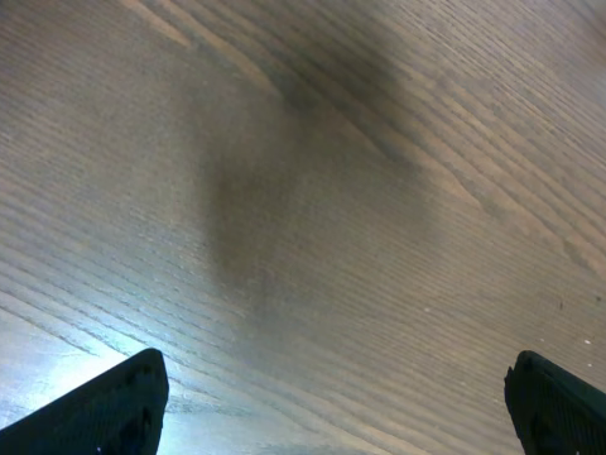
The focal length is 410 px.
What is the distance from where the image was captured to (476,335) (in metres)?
0.280

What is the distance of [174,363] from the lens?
0.236 m

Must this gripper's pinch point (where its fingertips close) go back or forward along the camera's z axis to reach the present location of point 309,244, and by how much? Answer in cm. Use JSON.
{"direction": "forward", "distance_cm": 16.4}

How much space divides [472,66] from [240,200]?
0.660 feet

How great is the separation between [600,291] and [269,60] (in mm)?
307

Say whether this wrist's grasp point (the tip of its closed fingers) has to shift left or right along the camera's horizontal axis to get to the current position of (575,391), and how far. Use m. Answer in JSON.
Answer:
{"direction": "right", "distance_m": 0.041}

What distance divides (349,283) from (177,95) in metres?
0.155

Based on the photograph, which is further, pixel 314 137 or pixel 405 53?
pixel 405 53

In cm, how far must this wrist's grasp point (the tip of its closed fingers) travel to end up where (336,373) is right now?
17.2

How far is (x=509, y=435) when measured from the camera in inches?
11.00

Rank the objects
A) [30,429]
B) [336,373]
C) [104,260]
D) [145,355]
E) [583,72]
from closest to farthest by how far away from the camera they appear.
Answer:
[30,429], [145,355], [104,260], [336,373], [583,72]

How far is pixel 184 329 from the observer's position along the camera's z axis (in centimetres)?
23.9

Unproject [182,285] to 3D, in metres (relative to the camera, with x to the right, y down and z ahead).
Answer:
(-0.068, 0.033, 0.241)

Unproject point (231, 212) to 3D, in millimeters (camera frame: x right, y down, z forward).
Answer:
(-42, -9, 250)

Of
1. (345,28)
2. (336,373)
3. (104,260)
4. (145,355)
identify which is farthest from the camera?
(345,28)

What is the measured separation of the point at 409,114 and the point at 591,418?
0.249 m

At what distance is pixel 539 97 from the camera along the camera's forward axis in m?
0.311

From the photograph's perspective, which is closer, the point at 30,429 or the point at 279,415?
the point at 30,429

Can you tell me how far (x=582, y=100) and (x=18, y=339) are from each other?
42.4cm

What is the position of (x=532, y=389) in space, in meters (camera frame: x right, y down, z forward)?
(0.047, 0.033, 0.080)

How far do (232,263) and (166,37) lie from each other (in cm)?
14.1

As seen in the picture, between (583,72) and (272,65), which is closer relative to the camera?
(272,65)

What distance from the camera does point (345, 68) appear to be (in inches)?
10.82

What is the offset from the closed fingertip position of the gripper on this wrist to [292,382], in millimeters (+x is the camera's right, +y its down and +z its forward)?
(-13, 60, 155)

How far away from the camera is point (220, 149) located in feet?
0.826

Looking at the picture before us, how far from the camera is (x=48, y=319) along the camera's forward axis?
225 millimetres

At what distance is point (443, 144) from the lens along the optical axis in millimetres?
287
